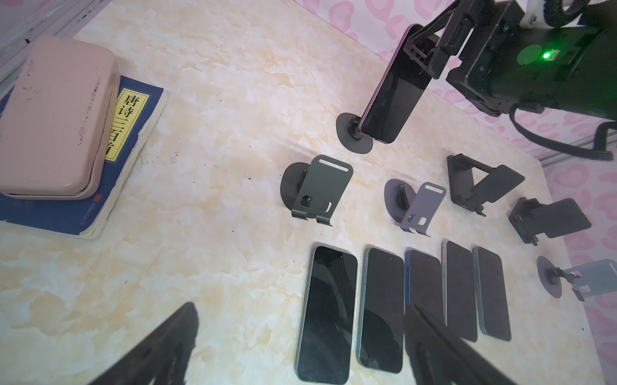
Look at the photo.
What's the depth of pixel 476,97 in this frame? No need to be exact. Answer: 23 cm.
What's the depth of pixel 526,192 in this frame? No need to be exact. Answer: 59 cm.
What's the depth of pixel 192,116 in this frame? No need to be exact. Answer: 30 cm.
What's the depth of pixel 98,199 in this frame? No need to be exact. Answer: 22 cm.
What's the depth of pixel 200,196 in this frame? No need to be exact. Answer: 27 cm.
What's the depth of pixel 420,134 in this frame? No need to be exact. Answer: 49 cm.
